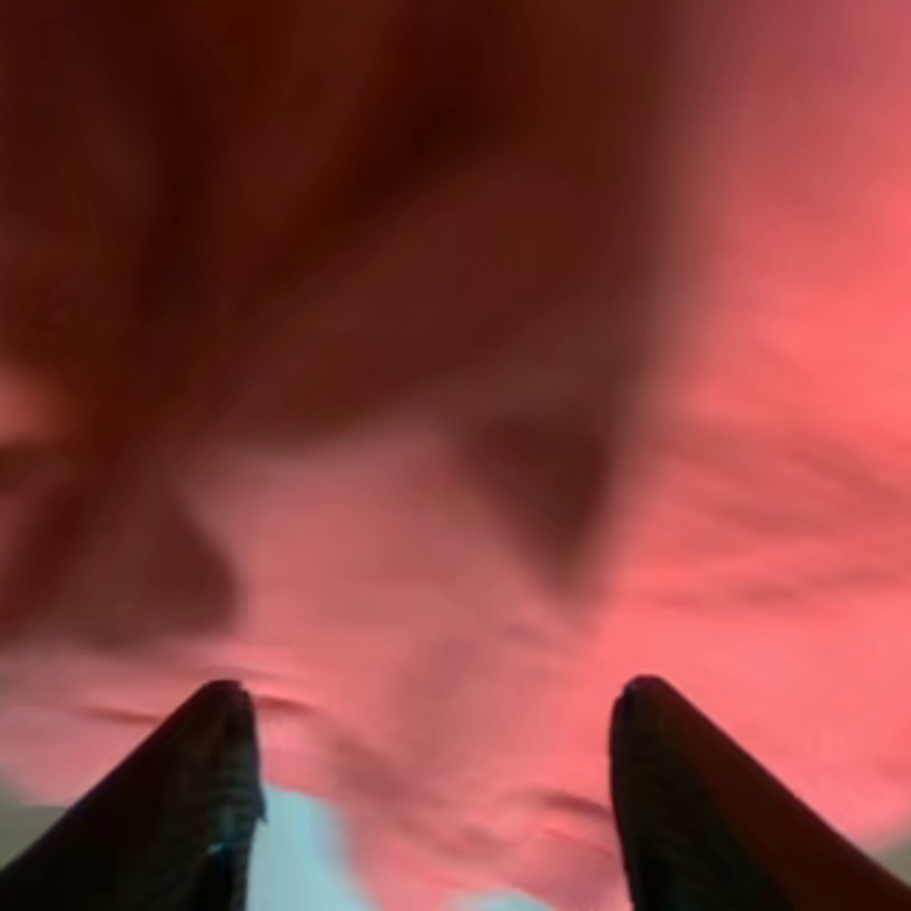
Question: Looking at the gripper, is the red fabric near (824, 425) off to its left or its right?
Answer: Right for the red fabric near (824, 425).

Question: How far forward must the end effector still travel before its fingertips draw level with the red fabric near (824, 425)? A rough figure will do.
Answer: About 2 inches along the axis.

